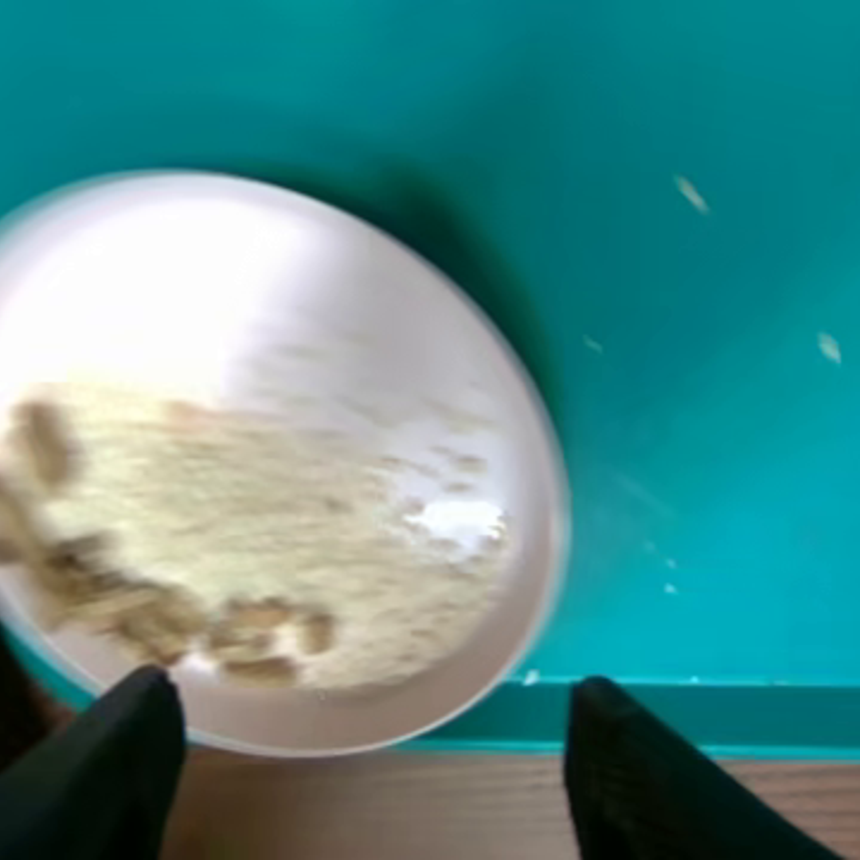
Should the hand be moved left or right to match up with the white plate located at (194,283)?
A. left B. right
A. left

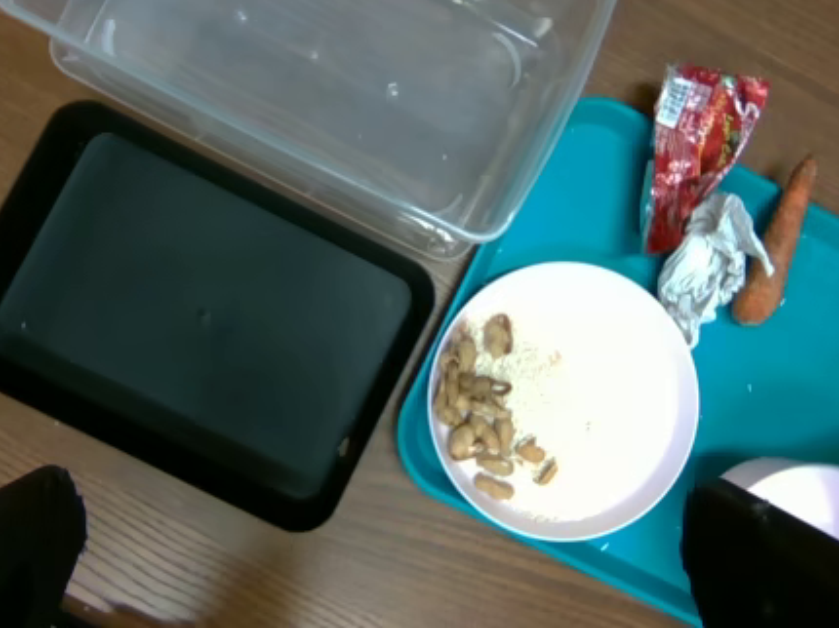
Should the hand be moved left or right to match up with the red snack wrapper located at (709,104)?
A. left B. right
B. right

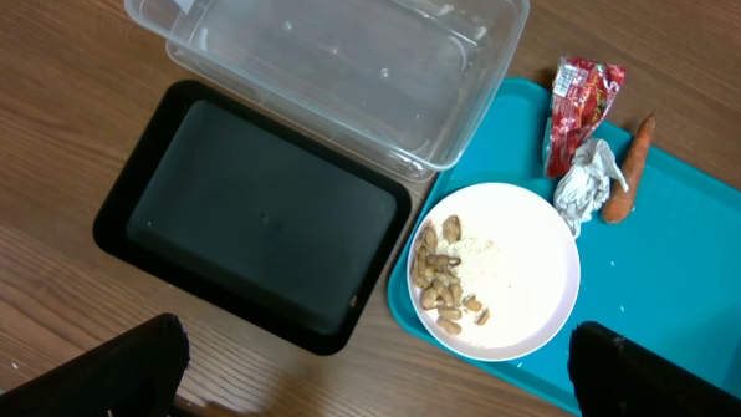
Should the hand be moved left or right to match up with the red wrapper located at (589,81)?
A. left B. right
B. right

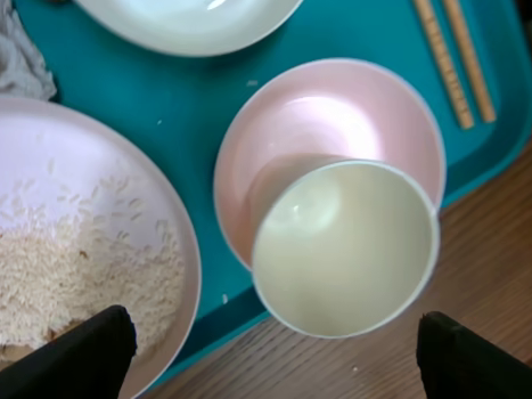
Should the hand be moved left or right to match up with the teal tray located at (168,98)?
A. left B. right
A. left

